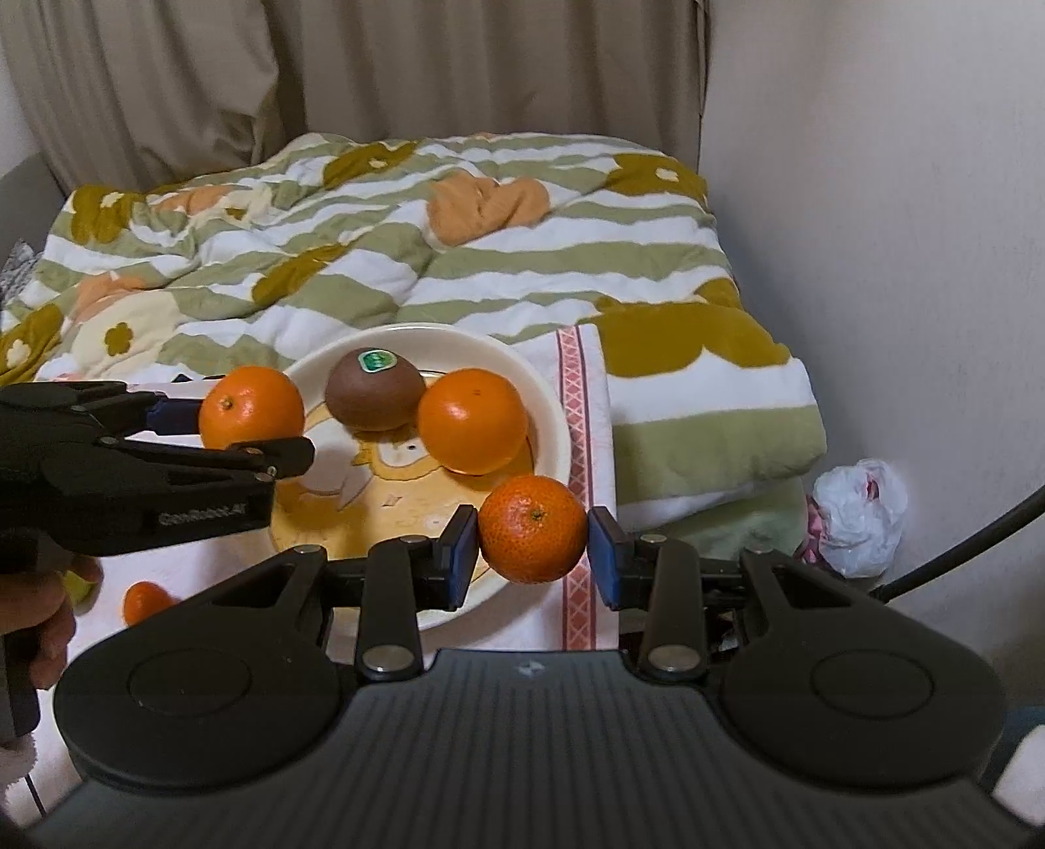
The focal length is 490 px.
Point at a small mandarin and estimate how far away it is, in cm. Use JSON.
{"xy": [533, 528], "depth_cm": 12.6}
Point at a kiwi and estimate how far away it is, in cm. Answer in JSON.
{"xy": [374, 389], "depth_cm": 27.1}
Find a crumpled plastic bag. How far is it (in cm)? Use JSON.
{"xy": [859, 516], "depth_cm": 51.1}
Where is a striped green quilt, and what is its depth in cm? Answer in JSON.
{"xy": [392, 262], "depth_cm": 69.8}
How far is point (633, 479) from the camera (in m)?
0.441
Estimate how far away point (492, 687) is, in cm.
5.2
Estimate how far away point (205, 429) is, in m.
0.198
